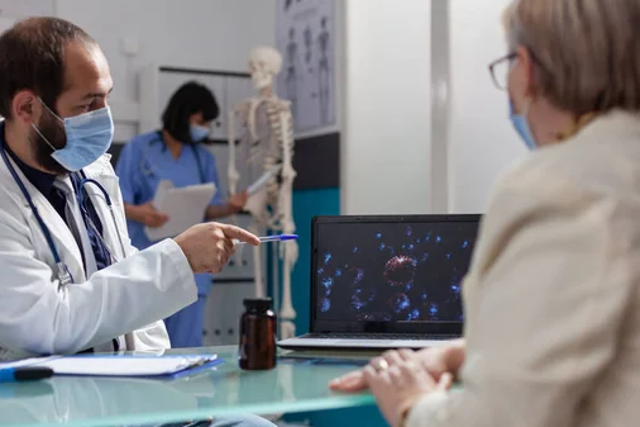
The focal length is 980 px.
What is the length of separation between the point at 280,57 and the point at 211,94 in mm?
352

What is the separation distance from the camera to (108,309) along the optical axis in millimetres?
1675

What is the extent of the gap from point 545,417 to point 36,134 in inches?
51.8

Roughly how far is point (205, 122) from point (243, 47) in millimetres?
1006

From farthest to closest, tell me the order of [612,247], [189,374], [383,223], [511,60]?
[383,223]
[189,374]
[511,60]
[612,247]

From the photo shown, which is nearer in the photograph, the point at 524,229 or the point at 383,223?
the point at 524,229

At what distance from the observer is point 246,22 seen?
5359 mm

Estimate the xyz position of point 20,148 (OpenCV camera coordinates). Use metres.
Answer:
(-0.59, -0.13, 1.93)

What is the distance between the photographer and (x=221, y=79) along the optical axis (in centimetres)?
495

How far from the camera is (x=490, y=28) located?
3.14m

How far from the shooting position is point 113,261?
6.43 feet

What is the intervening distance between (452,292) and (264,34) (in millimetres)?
3632

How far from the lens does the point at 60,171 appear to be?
1.95 meters

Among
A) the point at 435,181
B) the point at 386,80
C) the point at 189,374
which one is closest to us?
the point at 189,374

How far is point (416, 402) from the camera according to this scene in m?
1.13

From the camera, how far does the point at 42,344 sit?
164 cm

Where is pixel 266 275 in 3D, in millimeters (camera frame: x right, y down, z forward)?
(-269, 311, 4930)

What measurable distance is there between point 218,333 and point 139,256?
10.3ft

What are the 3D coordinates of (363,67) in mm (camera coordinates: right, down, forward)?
(176, -587, 3956)

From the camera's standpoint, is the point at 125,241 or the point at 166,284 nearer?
the point at 166,284

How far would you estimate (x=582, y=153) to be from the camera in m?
0.97

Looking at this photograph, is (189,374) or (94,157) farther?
(94,157)

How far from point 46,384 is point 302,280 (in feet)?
10.4
